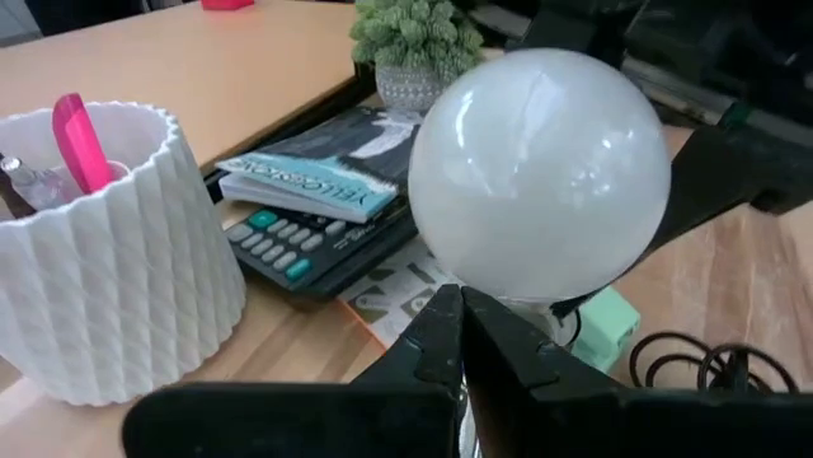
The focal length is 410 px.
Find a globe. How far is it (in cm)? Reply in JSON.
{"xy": [540, 172], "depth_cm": 9.6}
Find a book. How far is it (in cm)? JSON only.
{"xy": [318, 178], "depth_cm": 32.2}
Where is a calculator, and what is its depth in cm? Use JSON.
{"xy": [299, 248], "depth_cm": 27.4}
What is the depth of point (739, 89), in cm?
11.3
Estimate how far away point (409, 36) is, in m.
0.394
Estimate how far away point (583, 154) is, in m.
0.094
